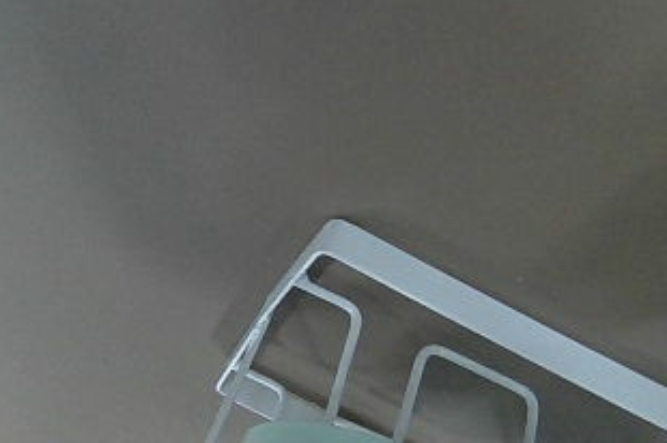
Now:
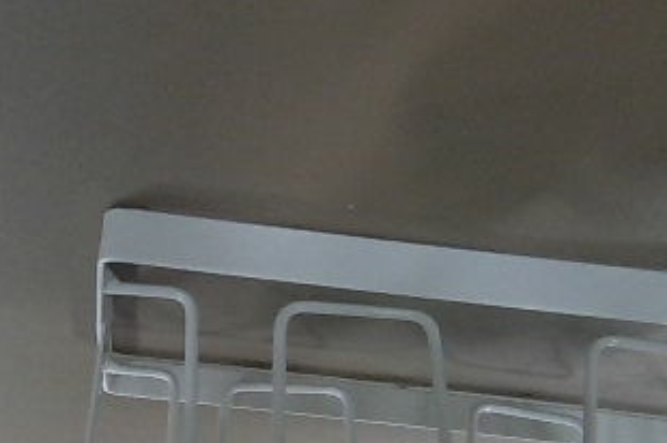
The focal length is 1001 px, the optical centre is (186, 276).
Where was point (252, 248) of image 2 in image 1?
[430, 286]
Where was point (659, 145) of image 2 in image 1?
out of view
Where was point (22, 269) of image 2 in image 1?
[219, 253]
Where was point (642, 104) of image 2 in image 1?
out of view
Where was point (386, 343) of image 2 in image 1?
[470, 422]
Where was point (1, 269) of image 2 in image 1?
[201, 247]
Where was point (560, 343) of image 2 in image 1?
out of view
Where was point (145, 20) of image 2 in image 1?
[467, 75]
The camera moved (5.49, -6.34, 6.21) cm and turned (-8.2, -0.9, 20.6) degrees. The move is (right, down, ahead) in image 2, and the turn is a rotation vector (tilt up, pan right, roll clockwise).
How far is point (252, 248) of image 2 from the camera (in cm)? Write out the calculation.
Same point in image 1: (430, 286)
Lens distortion: small
Without the rotation = (430, 286) rotated by (8.2, 0.9, -20.6) degrees = (412, 53)
Disparity in y = 53 - 248 = -195 px
Pixels from centre = 53 - 276 = -223 px
Depth = (focal length * move down - pixels from centre * move ahead) / disparity = (1001 * (-6.34) - (-223) * 6.21) / (-195) = (-6346.34 - (-1384.83)) / (-195) = -4961.51 / (-195) = 25.4 cm
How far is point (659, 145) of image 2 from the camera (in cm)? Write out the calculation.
Same point in image 1: out of view, so can't triangulate
Depth ≈ 20.5 cm
